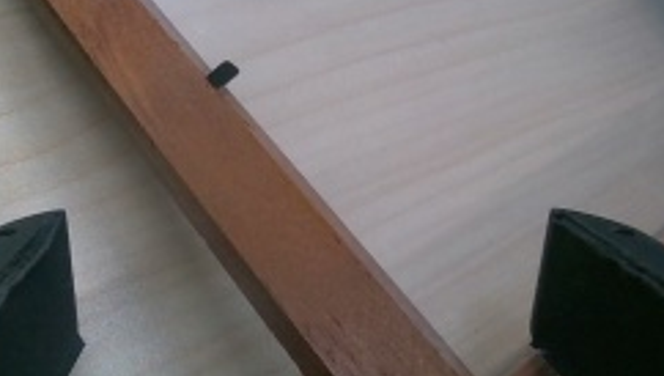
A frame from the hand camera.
excess range of the point at x=519, y=322 relative to the wooden side rail located at x=267, y=193 (mm) = 68
camera-to-point at x=454, y=168 distance (mm) = 178
the point at x=78, y=116 z distance from camera (mm) = 134
the point at x=124, y=149 depth (mm) = 136
Distance (the wooden side rail located at x=267, y=193, the point at x=508, y=204) (mm) = 106
nearest to cam (the point at x=508, y=204|the point at x=91, y=278) = point at x=91, y=278
the point at x=146, y=363 observed depth (mm) = 115
